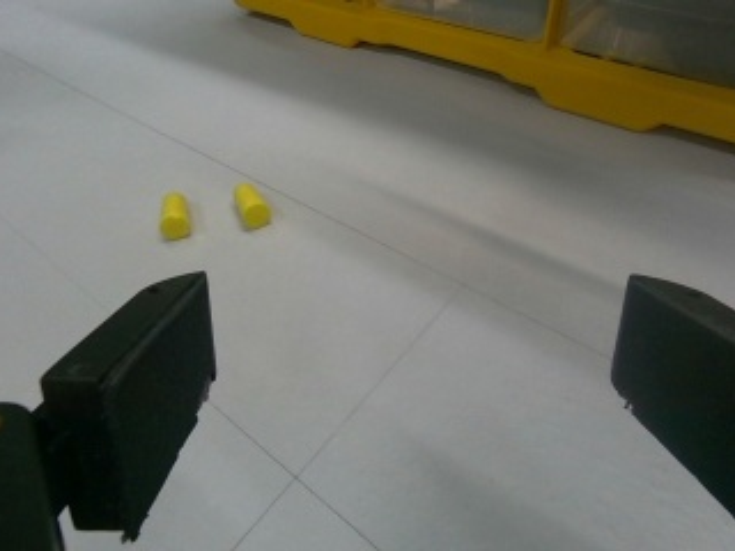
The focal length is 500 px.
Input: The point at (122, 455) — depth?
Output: 65 mm
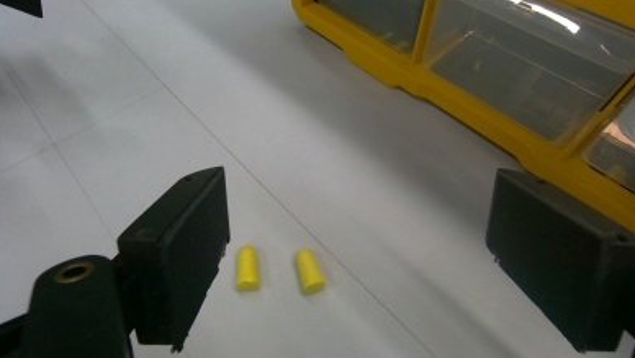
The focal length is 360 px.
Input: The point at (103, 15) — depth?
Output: 357 mm
